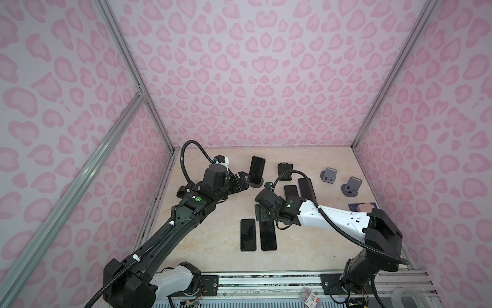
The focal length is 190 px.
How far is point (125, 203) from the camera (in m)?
0.839
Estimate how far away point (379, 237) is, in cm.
43.2
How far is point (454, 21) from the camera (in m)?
0.649
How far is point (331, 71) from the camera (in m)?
0.915
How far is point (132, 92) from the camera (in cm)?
88.1
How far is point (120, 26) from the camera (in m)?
0.758
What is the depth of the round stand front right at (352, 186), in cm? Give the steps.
Endpoints: (344, 194), (359, 179)
True size ≈ 10.8 cm
Apparent size = √((359 − 344)² + (194 − 179)²) = 21 px
Depth = focal length × true size / apparent size = 190 × 10.8 / 21 = 97.7 cm
